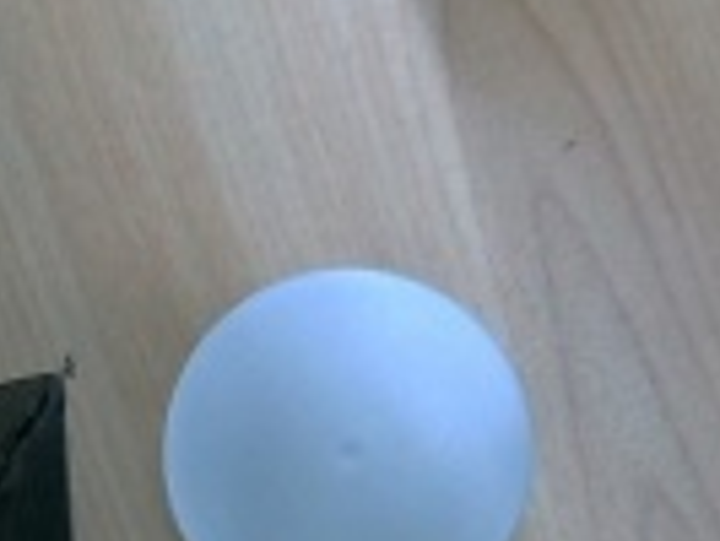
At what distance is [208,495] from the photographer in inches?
4.92

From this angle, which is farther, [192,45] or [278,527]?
[192,45]

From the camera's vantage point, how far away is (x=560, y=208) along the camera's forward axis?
18.3 cm

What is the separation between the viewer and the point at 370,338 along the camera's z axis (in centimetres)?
12.6

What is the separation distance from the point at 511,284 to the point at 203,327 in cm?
4.8

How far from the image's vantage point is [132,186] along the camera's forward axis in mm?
180

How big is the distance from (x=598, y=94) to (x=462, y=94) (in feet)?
0.07

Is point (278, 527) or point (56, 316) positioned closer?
point (278, 527)

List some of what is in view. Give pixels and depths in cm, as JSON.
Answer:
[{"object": "white cap", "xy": [349, 446], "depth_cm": 12.5}]

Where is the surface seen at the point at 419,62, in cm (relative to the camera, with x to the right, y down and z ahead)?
(0.9, -3.1, 18.3)

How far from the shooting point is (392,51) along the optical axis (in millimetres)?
183

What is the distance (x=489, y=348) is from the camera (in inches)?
5.01

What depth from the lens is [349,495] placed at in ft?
0.41

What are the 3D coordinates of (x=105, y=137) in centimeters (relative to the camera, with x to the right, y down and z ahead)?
(-3.9, -2.0, 18.0)

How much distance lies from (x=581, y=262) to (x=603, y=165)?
0.050ft

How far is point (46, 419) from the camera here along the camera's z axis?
0.304 ft

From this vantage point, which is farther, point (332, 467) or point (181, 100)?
point (181, 100)

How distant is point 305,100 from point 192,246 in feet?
0.09
